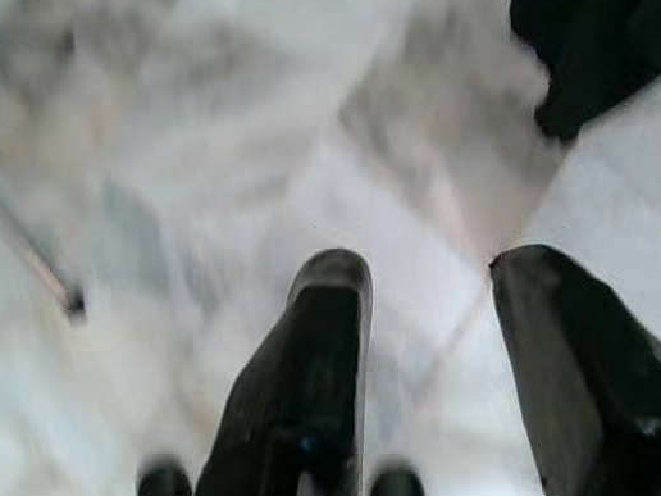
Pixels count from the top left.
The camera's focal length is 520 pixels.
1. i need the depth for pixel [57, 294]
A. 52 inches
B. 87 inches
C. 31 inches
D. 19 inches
C.
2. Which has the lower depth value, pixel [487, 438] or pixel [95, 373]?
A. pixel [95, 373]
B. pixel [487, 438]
B.
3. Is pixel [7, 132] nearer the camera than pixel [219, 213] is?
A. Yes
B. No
B.
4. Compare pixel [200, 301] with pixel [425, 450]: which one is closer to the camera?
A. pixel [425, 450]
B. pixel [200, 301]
A.
